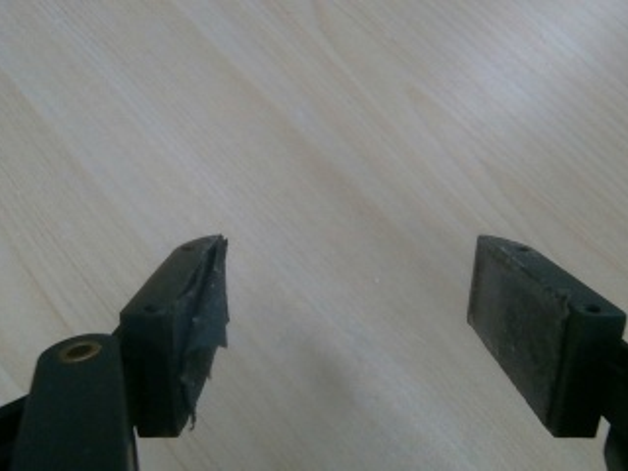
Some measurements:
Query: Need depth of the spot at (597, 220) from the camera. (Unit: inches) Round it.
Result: 8in.
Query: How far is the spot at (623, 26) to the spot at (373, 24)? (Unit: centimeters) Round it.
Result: 16cm.
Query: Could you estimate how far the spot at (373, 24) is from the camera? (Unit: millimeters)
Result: 215mm.
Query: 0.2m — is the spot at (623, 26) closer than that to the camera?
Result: No.
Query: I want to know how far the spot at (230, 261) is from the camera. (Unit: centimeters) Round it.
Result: 16cm.
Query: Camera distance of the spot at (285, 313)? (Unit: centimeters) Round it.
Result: 16cm.
